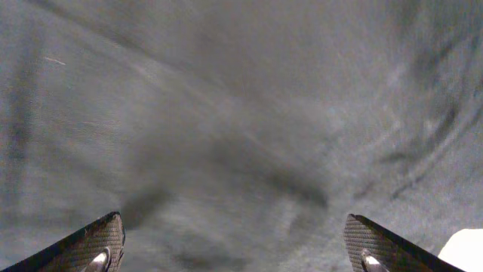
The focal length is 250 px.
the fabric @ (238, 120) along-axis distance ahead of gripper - 2 centimeters
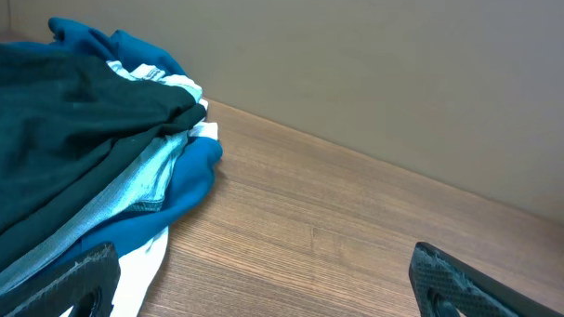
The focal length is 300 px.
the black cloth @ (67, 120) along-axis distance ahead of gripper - 21 centimeters
